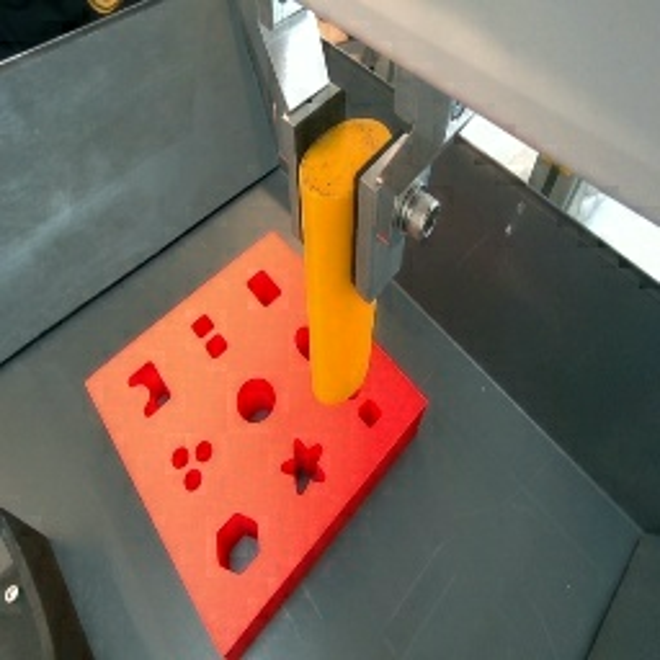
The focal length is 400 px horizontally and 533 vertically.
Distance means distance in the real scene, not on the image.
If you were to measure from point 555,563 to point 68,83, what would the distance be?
0.636 meters

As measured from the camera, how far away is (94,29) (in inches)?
18.75

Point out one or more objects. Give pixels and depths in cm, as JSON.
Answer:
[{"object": "red block", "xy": [233, 439], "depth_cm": 35.0}]

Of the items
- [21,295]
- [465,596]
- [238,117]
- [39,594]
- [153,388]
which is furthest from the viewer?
[238,117]

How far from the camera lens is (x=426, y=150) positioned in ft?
0.364

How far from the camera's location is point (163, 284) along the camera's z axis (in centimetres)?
49.1

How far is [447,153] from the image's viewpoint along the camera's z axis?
15.81 inches

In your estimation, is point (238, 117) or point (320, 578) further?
point (238, 117)

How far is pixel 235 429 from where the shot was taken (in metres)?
0.355

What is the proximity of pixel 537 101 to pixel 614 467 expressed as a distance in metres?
0.408

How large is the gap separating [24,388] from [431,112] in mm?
484

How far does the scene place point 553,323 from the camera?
0.375 meters

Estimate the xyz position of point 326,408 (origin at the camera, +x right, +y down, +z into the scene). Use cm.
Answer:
(0.3, 5.3, 36.2)

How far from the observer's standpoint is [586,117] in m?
0.060

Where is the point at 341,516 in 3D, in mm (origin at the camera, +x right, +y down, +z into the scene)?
(16, 120, 342)

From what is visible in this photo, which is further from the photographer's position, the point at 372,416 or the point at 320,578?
the point at 372,416

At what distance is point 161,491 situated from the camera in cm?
33.0

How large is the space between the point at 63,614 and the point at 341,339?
1.002 ft
